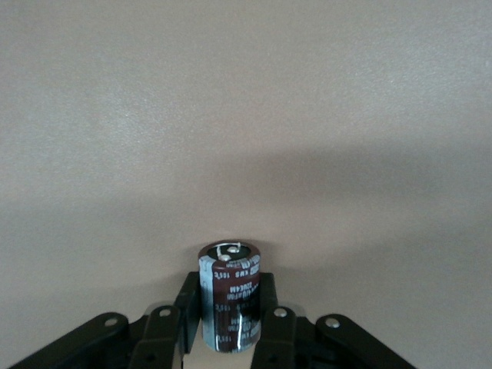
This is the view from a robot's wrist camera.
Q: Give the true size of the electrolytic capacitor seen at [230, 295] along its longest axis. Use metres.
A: I'd guess 0.053 m.
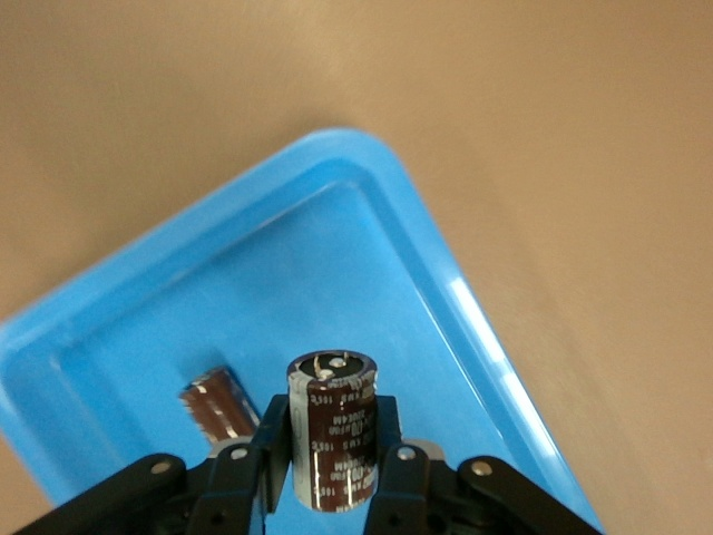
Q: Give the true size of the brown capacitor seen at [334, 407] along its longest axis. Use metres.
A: I'd guess 0.051 m.
